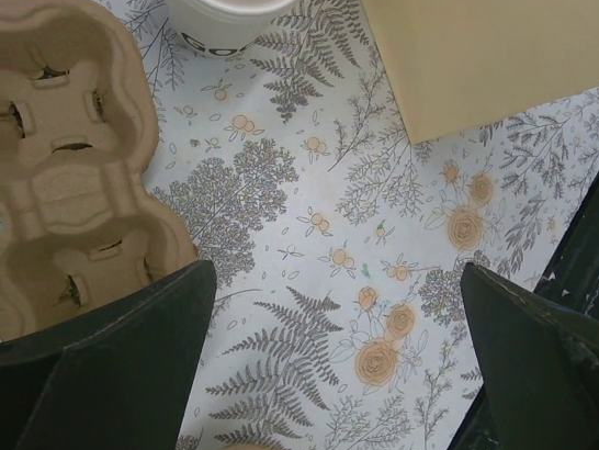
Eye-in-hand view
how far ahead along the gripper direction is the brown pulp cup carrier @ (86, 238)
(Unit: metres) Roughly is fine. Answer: around 0.07 metres
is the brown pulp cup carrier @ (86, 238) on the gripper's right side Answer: no
